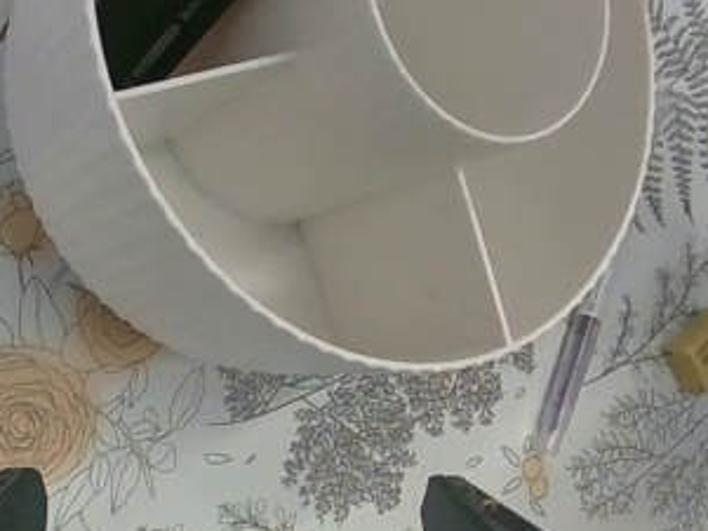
### I'd like the distance from the camera to pixel <48, 489>.
0.241 m.

### depth check: pixel <95, 132> vs pixel <676, 243>, which is farther
Pixel <676, 243>.

### How much farther into the scene does pixel <666, 424> lie than pixel <85, 271>?
0.164 m.

